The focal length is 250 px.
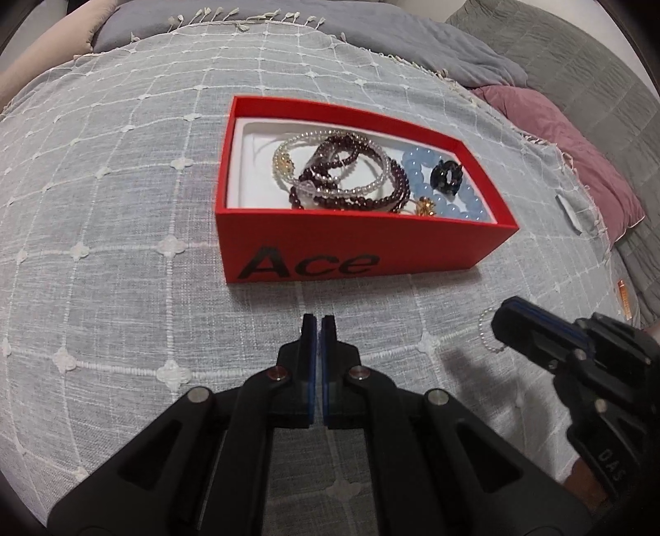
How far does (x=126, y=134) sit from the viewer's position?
0.16 m

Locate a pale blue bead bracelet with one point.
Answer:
(412, 164)

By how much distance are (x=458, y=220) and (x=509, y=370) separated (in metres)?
0.13

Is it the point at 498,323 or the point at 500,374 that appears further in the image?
the point at 500,374

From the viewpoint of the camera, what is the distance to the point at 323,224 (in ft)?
0.31

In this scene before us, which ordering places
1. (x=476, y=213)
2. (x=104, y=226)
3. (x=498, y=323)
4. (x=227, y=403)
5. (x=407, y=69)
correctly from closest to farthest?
(x=227, y=403) < (x=498, y=323) < (x=104, y=226) < (x=476, y=213) < (x=407, y=69)

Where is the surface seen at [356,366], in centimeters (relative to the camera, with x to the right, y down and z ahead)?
(1.3, 3.7, 8.1)

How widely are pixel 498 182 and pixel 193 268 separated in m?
0.36

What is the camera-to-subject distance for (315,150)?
0.14 m

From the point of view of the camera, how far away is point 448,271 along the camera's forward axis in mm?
167

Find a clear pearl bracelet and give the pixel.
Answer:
[288, 145]

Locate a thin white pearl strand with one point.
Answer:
(483, 332)

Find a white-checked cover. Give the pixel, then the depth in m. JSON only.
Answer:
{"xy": [123, 247], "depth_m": 0.118}

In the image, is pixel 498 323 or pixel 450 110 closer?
pixel 498 323

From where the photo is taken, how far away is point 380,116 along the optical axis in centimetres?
14.7

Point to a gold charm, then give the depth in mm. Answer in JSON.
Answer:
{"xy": [425, 204], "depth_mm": 132}

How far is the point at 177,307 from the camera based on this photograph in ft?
0.37

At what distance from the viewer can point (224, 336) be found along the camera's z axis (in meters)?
0.11

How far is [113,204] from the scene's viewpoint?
0.13 meters

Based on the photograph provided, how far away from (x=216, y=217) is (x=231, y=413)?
6.4 centimetres

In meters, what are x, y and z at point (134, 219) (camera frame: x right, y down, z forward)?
(-0.117, -0.025, 0.128)

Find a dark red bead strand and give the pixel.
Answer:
(400, 183)

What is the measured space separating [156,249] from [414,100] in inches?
15.18
